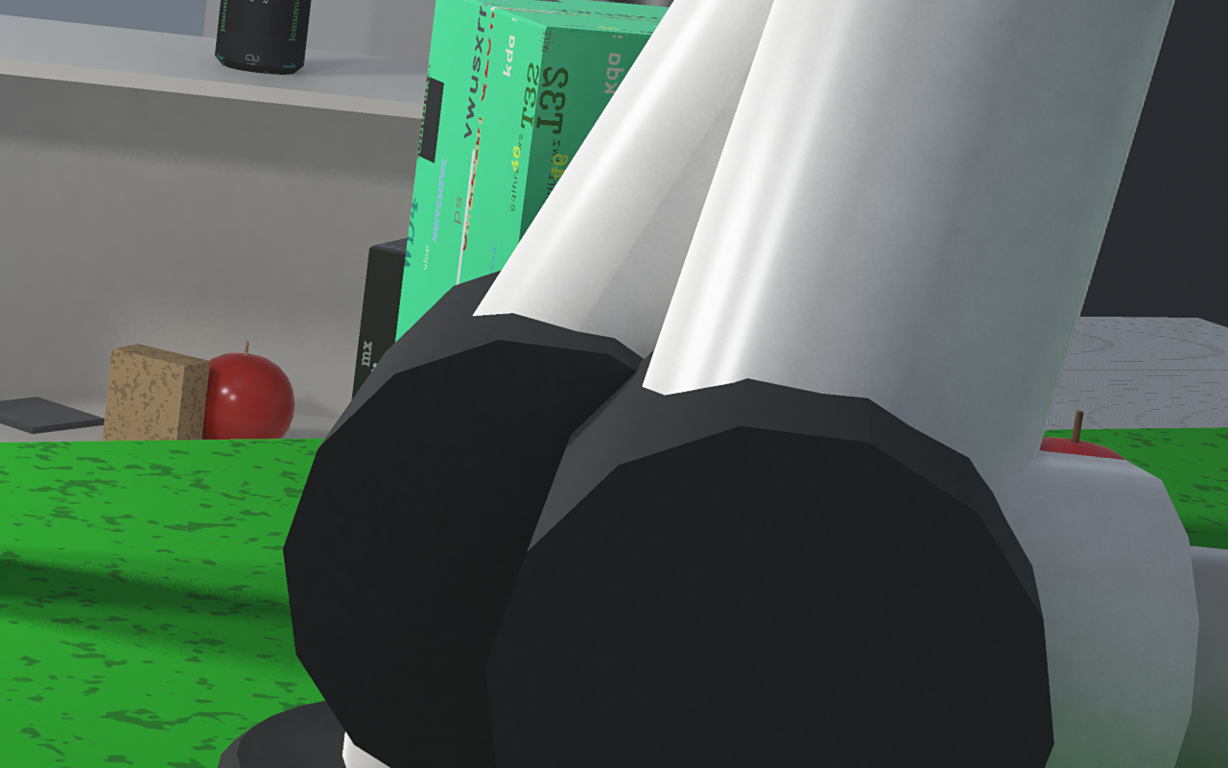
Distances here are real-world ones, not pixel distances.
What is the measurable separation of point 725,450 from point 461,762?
0.145 meters

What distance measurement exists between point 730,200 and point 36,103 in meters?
2.062

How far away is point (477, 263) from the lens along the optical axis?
0.863 meters

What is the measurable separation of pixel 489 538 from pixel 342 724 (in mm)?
51

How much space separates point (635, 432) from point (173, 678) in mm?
340

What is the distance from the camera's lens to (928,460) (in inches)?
24.96

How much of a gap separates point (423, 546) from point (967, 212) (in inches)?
5.43

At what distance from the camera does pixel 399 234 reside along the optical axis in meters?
2.753

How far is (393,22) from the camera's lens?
289.0 cm

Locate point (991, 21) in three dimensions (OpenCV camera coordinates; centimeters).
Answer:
(7.2, -6.9, 68.0)

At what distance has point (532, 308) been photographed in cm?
74.7

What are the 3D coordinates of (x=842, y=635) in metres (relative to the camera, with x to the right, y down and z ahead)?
(0.040, 0.044, 0.623)

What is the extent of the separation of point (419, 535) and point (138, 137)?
2015mm

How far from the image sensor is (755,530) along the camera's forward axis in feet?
2.035

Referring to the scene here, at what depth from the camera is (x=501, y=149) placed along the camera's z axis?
853 mm

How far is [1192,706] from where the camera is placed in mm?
681

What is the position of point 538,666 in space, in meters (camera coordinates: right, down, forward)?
(-0.013, 0.050, 0.628)

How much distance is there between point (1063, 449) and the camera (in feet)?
3.673

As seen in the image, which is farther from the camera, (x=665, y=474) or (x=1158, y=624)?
(x=1158, y=624)
